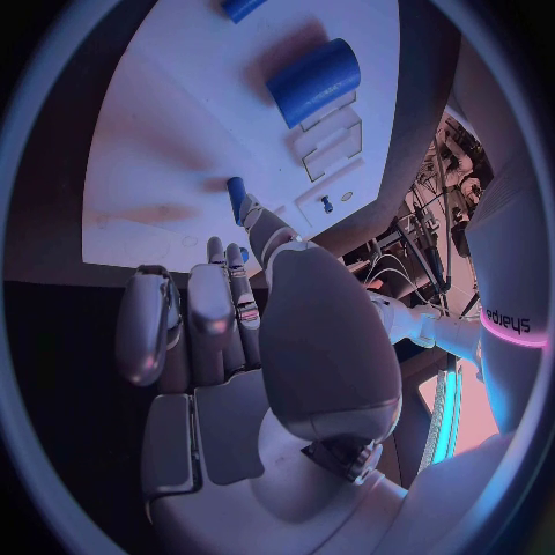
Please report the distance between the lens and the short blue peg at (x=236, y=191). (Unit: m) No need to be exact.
0.13 metres from the camera.
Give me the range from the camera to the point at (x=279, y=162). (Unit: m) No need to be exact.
I'd say 0.15 metres.
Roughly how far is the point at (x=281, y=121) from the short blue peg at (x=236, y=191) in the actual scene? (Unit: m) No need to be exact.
Roughly 0.07 metres.
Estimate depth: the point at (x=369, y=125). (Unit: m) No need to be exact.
Depth: 0.13 metres.
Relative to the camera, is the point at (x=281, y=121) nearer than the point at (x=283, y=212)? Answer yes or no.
Yes.
